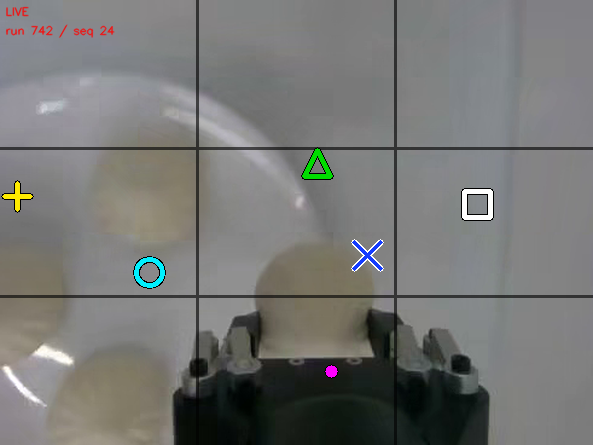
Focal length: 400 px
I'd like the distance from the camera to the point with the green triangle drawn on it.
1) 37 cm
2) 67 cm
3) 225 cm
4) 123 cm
1) 37 cm
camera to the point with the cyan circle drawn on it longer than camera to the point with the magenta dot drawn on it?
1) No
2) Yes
2) Yes
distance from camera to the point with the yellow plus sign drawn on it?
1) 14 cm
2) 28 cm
2) 28 cm
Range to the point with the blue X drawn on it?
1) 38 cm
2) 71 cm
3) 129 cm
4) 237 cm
1) 38 cm
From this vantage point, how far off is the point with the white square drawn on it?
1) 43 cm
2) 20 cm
1) 43 cm
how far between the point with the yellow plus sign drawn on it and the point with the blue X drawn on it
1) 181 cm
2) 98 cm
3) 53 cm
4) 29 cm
4) 29 cm
